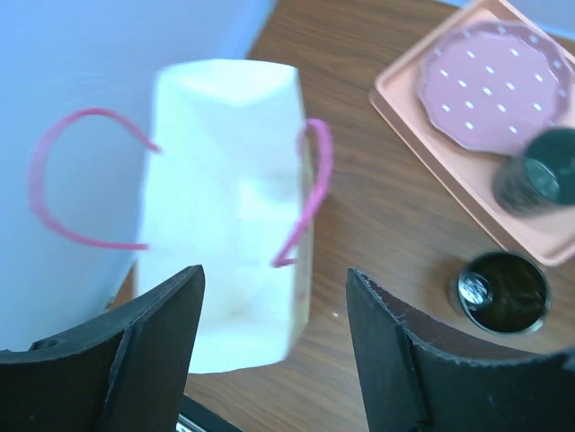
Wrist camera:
camera range to point (51, 31) ... 12.7 inches
camera range to point (92, 67) ... 14.8 inches
camera range to point (471, 266) ... 16.1 inches
camera range to point (184, 26) ... 18.5 inches
camera range to point (68, 50) ... 13.6 inches
camera range to point (149, 418) ... 3.7 inches
point (333, 399) observed depth ... 18.1 inches
measured distance point (333, 399) to point (51, 31) ... 20.3 inches
